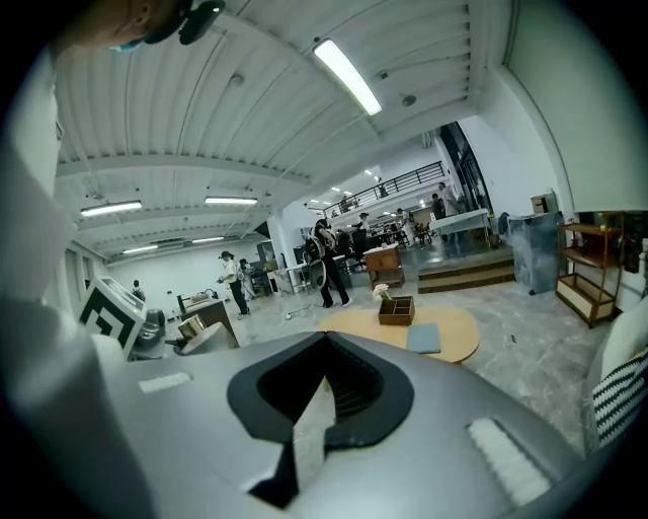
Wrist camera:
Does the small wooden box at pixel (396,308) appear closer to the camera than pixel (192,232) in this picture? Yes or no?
Yes.
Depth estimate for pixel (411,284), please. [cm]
249 centimeters.
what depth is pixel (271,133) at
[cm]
177 centimeters.
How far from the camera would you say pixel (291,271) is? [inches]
176 inches.
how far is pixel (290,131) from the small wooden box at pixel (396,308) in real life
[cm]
255 centimeters.
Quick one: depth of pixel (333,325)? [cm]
101 centimeters.
